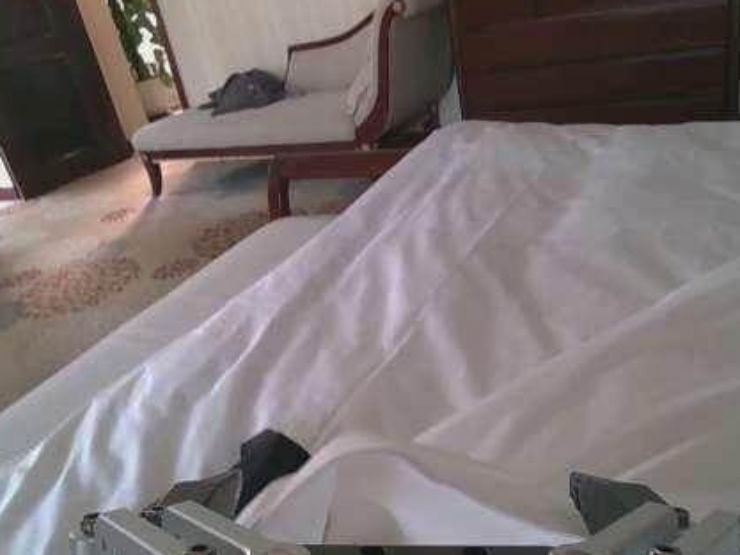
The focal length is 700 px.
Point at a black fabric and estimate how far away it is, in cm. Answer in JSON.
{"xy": [252, 89], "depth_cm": 385.2}
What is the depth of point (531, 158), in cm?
136.1
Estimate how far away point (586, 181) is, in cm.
120.8
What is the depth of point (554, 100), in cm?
293.3
